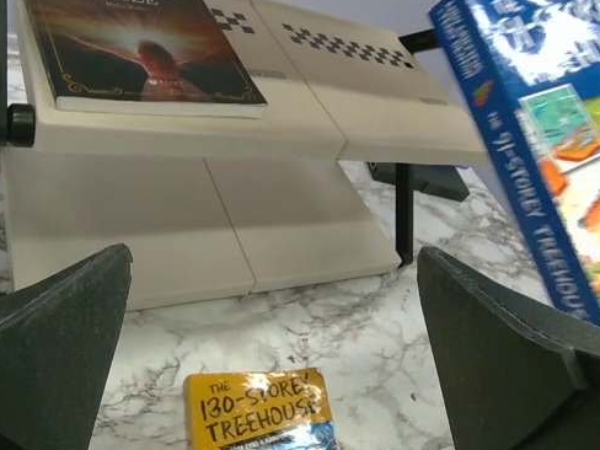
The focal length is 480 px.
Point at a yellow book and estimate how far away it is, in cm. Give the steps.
Location: (260, 427)
Opposite edges: (189, 433), (333, 426)
Apparent span = √((333 − 189)² + (433 − 426)²) = 144 px
Real span ≈ 13.2 cm
Depth = focal length × real span ÷ apparent span = 480 × 13.2 ÷ 144 = 44.0 cm
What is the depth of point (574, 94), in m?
0.227
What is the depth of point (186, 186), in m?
0.582
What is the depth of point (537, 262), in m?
0.212
